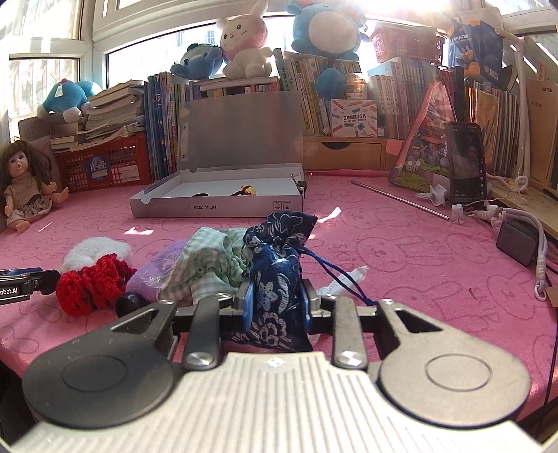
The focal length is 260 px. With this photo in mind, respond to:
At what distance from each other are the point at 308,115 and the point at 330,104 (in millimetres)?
71

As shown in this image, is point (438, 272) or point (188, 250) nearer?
point (188, 250)

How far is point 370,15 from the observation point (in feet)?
1.938

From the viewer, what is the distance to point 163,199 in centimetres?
39.2

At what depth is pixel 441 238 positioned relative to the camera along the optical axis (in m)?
0.308

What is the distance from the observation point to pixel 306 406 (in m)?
0.042

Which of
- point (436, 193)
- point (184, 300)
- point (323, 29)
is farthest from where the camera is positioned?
point (323, 29)

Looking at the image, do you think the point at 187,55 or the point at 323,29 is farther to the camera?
the point at 187,55

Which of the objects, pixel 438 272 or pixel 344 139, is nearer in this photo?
pixel 438 272

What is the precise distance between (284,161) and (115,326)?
1.838 feet

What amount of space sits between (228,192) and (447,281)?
16.30 inches

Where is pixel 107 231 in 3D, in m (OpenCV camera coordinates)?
(-0.283, 0.016, 0.367)

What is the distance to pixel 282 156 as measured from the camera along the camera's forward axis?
1.948 feet

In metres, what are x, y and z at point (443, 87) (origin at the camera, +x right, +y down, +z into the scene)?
(0.321, -0.260, 0.374)

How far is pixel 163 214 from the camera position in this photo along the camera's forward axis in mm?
404

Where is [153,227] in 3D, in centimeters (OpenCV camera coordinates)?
(-19.5, 0.8, 37.8)

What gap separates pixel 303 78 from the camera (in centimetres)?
60.9

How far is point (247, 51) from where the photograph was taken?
0.602m

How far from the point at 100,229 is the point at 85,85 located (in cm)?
60.6

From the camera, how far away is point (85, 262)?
219 millimetres

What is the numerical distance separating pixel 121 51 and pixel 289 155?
2.711ft

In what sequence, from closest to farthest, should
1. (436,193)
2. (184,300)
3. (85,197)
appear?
(184,300) → (436,193) → (85,197)

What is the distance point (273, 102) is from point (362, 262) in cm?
46.2
